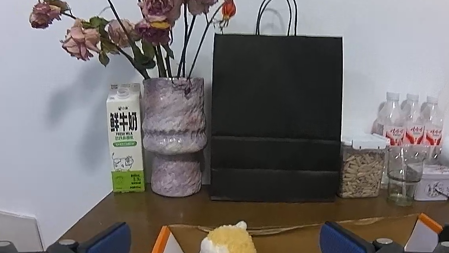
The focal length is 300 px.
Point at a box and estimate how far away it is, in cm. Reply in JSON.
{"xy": [434, 186], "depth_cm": 53.8}
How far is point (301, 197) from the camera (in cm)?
57.9
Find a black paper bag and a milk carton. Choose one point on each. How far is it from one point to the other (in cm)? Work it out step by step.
Black paper bag: pixel (278, 89), depth ≈ 55.1 cm
Milk carton: pixel (123, 102), depth ≈ 59.0 cm
Difference in the image plane ≈ 31.4 cm
Depth difference = 59.0 - 55.1 = 3.9 cm
Straight-line distance = √(difference in the image plane² + depth difference²) = √(31.4² + 3.9²) = 31.6 cm
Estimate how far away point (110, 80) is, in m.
0.680
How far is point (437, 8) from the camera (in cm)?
57.0
